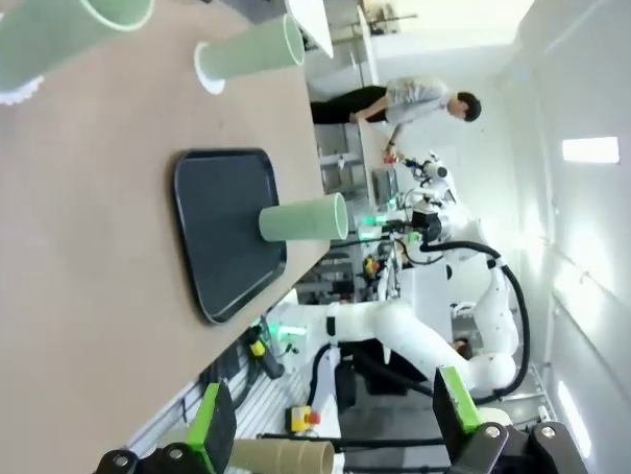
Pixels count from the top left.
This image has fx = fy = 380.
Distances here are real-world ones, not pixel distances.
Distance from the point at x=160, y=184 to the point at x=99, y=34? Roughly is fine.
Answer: 0.3 metres.
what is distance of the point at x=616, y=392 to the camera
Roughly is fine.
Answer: 2.2 metres.
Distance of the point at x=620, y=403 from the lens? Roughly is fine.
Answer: 2.1 metres.
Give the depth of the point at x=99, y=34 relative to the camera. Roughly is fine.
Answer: 0.2 metres.
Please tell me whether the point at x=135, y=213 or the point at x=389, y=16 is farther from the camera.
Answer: The point at x=389, y=16.
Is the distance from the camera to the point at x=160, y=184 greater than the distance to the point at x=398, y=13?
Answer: No.
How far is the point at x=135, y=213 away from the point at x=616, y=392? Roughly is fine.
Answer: 3.4 metres.
